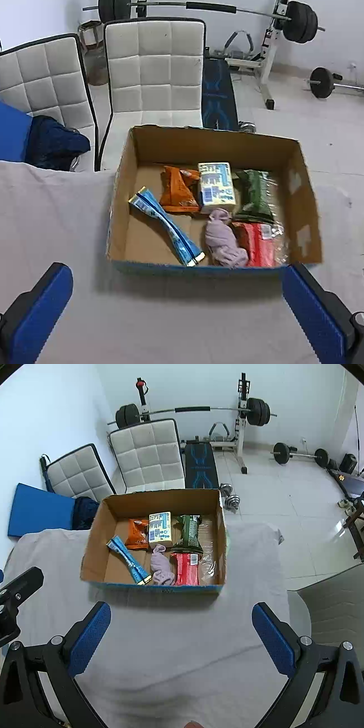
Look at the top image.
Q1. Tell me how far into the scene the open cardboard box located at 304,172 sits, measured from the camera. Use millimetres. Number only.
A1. 433

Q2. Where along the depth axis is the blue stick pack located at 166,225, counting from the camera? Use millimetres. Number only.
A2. 452

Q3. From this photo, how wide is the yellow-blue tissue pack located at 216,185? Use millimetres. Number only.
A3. 65

